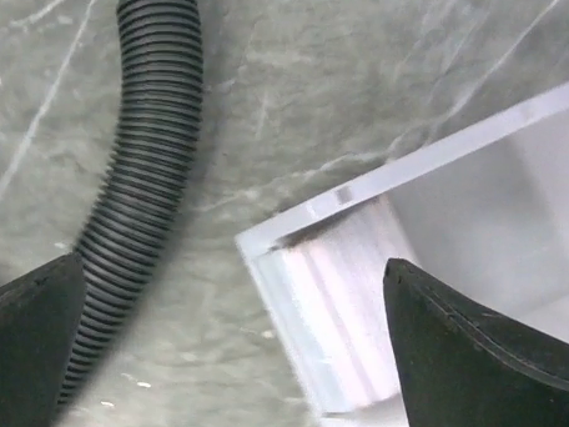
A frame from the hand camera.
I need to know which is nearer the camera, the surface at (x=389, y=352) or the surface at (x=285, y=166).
Going with the surface at (x=389, y=352).

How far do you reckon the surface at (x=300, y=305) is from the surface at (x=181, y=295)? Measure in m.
They're about 0.084 m apart.

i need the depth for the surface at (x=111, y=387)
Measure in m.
It's roughly 0.315 m from the lens.

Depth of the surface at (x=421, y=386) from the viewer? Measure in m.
Roughly 0.120 m from the viewpoint.

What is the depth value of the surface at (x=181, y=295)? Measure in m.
0.317 m from the camera.

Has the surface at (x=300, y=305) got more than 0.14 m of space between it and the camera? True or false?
True.

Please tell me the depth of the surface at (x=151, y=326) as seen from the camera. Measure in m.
0.316 m from the camera.

